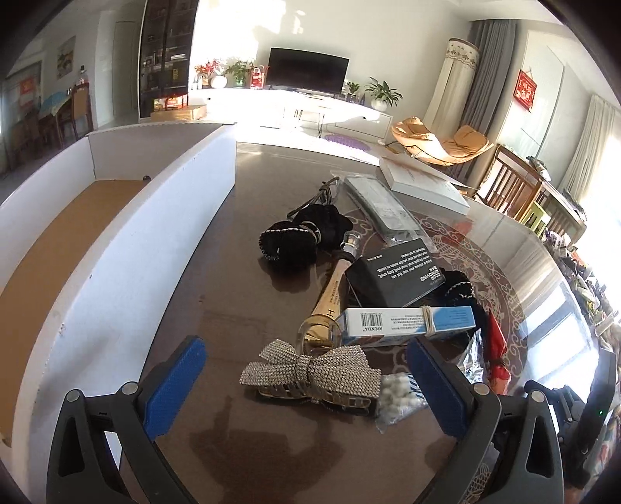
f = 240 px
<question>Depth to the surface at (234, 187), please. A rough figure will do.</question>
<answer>From the lens, the surface at (234, 187) is about 34 centimetres away.</answer>
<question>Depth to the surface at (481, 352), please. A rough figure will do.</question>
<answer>From the lens, the surface at (481, 352) is about 18 centimetres away.</answer>
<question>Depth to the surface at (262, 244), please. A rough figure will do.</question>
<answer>From the lens, the surface at (262, 244) is about 24 centimetres away.</answer>
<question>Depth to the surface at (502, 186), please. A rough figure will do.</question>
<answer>From the lens, the surface at (502, 186) is about 163 centimetres away.</answer>
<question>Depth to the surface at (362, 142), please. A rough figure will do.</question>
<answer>From the lens, the surface at (362, 142) is about 236 centimetres away.</answer>
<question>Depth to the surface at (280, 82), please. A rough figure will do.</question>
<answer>From the lens, the surface at (280, 82) is about 213 centimetres away.</answer>
